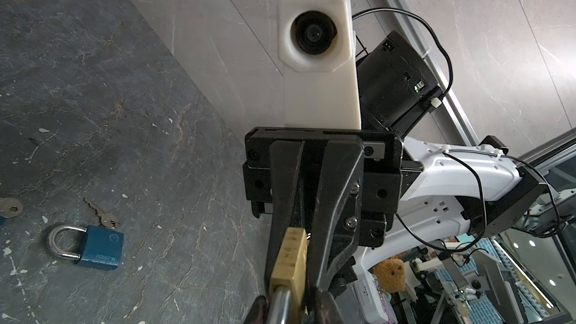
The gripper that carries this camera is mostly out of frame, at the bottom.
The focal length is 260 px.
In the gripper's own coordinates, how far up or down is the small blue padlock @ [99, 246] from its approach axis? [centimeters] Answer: down 10
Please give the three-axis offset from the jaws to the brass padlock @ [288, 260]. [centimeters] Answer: left 0, up 2 and forward 0
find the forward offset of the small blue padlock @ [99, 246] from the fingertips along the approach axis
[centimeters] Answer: 14
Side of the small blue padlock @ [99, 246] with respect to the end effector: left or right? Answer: left
